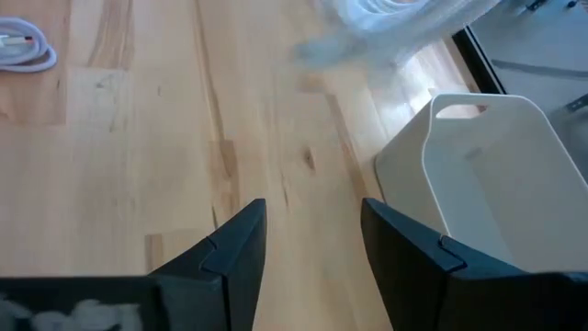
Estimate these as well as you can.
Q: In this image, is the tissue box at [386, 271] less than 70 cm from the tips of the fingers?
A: no tissue box in view
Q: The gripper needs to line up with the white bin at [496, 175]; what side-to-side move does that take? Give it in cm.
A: 19.0 cm to the right
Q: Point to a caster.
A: not found
